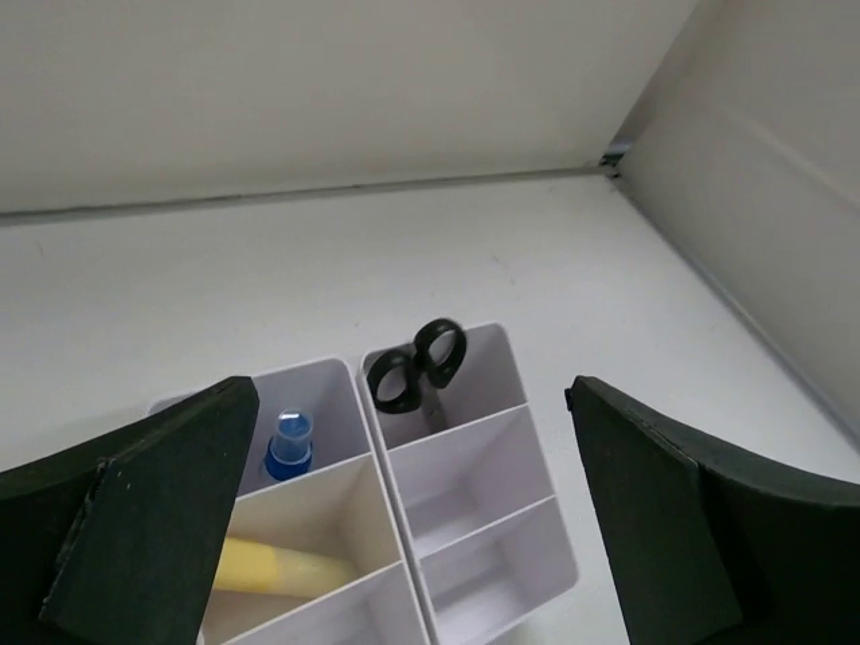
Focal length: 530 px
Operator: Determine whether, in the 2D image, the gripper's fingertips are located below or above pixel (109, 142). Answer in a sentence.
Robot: The gripper's fingertips appear below pixel (109, 142) in the 2D image.
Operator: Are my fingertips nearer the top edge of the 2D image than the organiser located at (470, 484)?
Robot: Yes.
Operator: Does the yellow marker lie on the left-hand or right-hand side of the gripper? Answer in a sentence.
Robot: Pretty sure it's left.
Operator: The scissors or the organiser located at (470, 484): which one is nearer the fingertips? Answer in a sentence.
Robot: My pick is the scissors.
